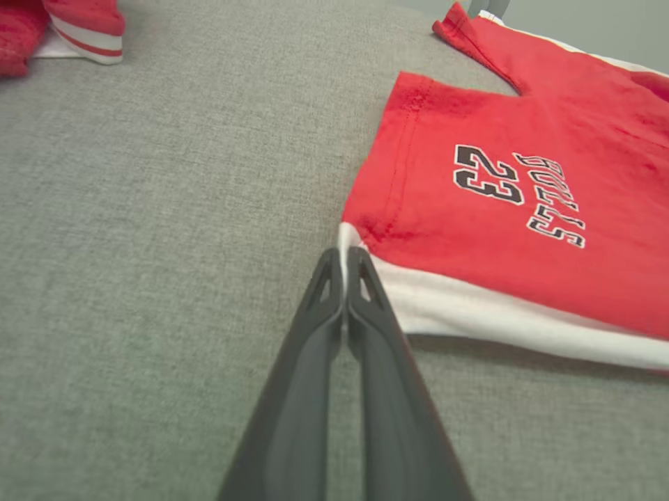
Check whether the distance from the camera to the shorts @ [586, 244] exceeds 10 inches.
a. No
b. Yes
a.

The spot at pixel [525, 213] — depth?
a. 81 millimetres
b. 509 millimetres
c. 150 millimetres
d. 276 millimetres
c.

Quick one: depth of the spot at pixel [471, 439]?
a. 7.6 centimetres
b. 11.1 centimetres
b.

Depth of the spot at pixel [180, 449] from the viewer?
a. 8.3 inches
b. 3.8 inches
b.

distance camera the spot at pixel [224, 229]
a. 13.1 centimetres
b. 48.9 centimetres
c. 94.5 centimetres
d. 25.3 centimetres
a.

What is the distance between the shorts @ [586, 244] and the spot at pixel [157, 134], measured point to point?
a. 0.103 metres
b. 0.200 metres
b.

